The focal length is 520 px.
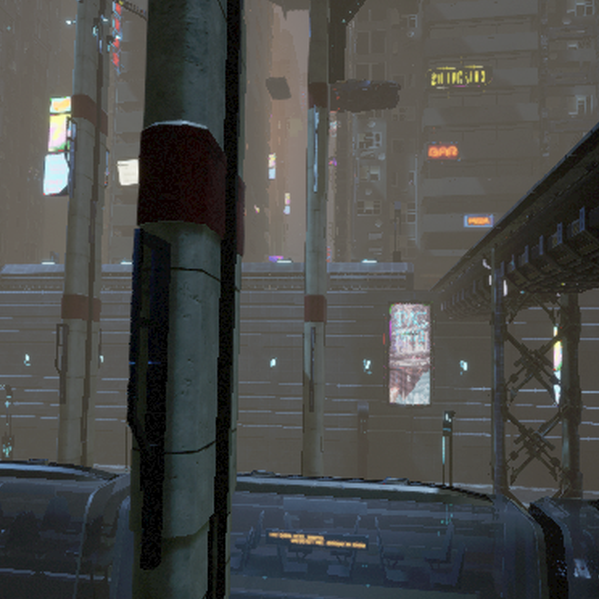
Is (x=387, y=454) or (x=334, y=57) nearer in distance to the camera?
(x=334, y=57)

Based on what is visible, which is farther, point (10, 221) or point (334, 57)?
point (10, 221)

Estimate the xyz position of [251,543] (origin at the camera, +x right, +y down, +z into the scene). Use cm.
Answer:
(-106, 538, 1102)

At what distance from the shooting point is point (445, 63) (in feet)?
148

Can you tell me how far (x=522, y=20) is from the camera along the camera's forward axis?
1762 inches

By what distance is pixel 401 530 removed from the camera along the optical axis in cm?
2176

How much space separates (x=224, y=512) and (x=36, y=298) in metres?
35.0

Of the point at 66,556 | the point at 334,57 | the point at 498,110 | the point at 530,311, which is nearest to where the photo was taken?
the point at 66,556

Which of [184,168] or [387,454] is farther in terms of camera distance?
[387,454]

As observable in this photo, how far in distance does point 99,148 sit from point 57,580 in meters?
18.7

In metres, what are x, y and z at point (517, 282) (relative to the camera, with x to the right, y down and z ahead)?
(7.58, -0.54, 18.26)

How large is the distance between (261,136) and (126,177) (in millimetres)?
17841

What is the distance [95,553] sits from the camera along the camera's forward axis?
443 inches

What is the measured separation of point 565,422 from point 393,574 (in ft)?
42.6

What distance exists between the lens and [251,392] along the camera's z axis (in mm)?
33754

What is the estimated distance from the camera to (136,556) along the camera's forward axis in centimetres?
550

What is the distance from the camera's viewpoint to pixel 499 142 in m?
43.5

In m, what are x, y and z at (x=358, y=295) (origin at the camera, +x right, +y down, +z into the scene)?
(3.77, -0.18, 33.69)

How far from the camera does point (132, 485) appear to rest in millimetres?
5568

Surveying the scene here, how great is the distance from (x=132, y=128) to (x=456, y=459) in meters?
40.8

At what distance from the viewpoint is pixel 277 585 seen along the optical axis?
932cm

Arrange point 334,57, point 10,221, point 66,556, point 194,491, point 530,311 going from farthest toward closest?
point 10,221, point 530,311, point 334,57, point 66,556, point 194,491

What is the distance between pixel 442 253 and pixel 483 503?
3489cm
